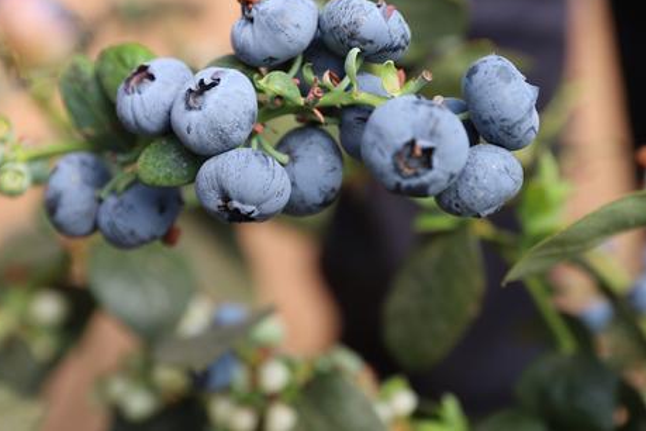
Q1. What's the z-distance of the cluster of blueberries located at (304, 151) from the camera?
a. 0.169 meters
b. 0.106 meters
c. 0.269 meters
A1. c

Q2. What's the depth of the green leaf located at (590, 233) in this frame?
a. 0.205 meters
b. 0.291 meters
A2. b

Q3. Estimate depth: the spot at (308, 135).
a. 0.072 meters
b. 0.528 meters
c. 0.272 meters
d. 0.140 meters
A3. c

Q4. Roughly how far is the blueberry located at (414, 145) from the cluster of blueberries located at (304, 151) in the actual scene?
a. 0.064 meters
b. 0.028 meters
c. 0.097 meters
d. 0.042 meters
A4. b

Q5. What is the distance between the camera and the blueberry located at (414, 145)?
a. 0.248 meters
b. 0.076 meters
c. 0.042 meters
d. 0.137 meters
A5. a

